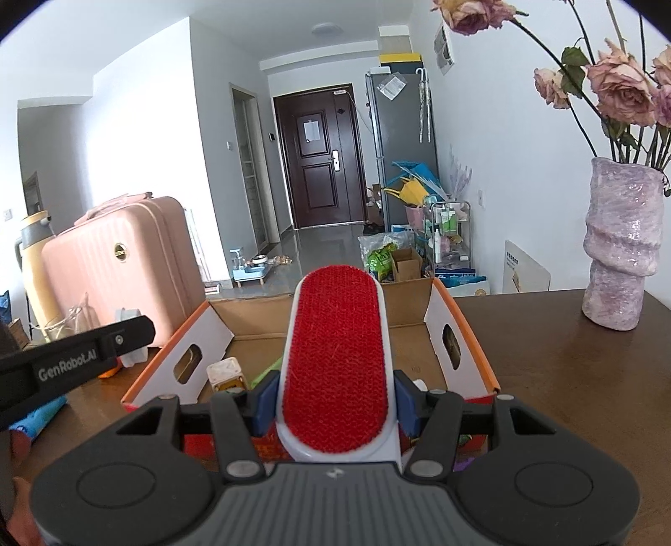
Input: More than 73 cm between the camera and the small carton @ <227, 374>? (yes/no)
Output: No
Input: depth of the lint brush @ <336, 357>
Round it.
Output: 14 cm
Input: Tell me which of the spot at <257, 75> and the spot at <234, 275> is more distant from the lens.
Output: The spot at <257, 75>
